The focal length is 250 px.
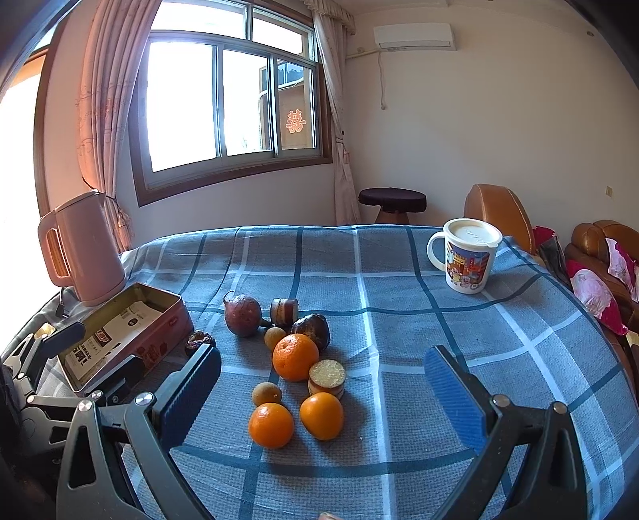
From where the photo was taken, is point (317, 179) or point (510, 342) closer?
point (510, 342)

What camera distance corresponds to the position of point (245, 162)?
1.523 meters

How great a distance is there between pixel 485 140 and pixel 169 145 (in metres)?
2.499

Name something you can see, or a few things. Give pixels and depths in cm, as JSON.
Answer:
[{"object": "tabletop", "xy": [399, 280], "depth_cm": 39.3}, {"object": "mug", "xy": [465, 256], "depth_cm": 31.2}]

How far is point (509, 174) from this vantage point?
164.1 centimetres

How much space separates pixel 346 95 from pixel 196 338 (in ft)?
8.989

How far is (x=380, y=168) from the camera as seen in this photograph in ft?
7.633

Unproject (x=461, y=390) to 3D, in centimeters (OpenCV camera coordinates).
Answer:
(5.3, 4.3, 7.4)

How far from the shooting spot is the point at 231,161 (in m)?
1.419

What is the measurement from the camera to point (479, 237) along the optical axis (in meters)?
0.321

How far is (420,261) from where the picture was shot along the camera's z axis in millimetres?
413

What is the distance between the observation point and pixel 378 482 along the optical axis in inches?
5.13

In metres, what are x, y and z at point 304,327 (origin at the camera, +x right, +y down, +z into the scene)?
(-0.020, 0.057, 0.264)

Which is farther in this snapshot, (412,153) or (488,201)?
(412,153)

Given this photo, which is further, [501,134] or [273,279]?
[501,134]

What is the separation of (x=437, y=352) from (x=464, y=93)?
101.34 inches

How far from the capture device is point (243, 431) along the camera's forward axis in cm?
17.7

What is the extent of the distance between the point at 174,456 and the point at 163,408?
158 mm
